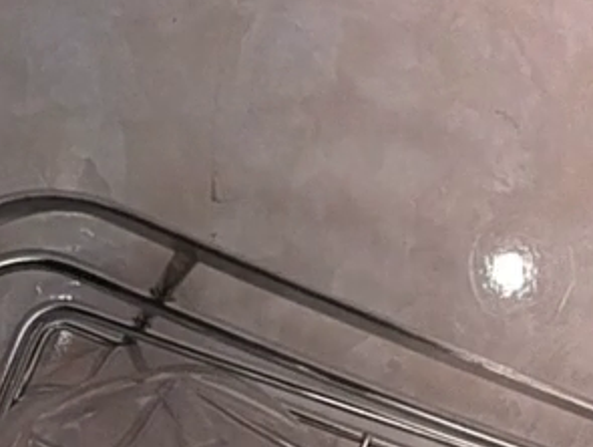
If you stretched a string from the spot at pixel (53,439) straight to the spot at pixel (332,198), how long would it be? Give it in cm.
10.8 cm.
What's the z-distance of the spot at pixel (87,381) from the camera? Give it in cm.
18.9 cm.
What distance is the spot at pixel (53,439) from the camera at? Give it in cm.
18.3 cm.
In this picture, how far from the camera is the spot at pixel (348,399)? Give it in cm.
20.9 cm.
How far is the spot at pixel (250,409) from me, looking through this camera? Give it in cm.
20.0 cm.
Could you estimate how far the spot at pixel (332,198) is from the camera? Give it in cm.
21.6 cm.
If you measured straight from the spot at pixel (348,399) to the spot at pixel (250,409) with a ruler, what would you get? Give it in cm.
3.0 cm.
The spot at pixel (258,305) — depth? Give it in cm.
20.5 cm.
